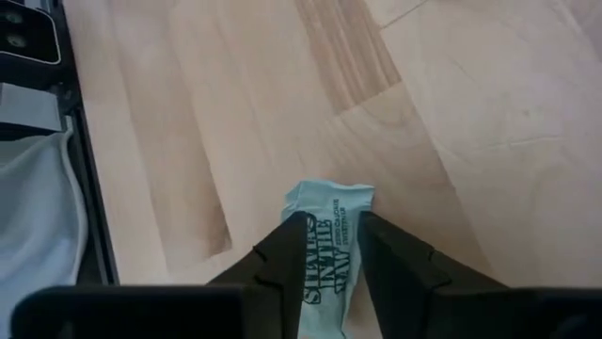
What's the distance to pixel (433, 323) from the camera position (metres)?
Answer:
0.058
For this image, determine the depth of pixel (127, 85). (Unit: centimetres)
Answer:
16.7
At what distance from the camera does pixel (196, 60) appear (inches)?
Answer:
5.7
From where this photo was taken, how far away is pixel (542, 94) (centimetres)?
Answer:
8.3
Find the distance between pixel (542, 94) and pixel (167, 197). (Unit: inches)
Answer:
6.1
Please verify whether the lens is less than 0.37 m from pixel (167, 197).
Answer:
Yes.
